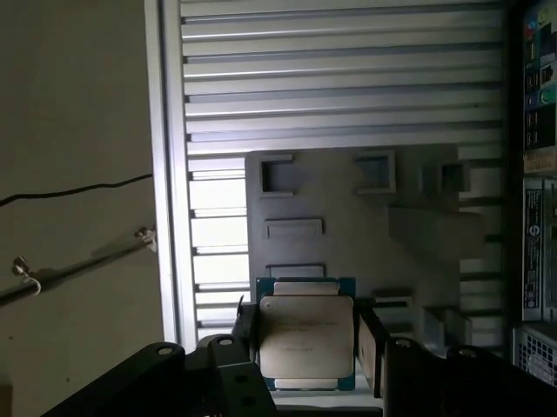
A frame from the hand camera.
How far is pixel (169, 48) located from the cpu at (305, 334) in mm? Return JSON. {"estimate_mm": 323}
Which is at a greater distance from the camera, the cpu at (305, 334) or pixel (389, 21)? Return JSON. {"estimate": "pixel (389, 21)"}
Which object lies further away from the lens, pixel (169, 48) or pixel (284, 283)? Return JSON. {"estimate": "pixel (169, 48)"}
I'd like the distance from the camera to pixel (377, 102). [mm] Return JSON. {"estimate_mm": 351}
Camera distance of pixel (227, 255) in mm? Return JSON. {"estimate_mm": 362}
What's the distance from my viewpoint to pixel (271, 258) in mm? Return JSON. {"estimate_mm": 353}
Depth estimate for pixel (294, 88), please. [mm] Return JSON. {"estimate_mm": 352}
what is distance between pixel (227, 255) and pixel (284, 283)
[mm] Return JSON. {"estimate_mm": 211}
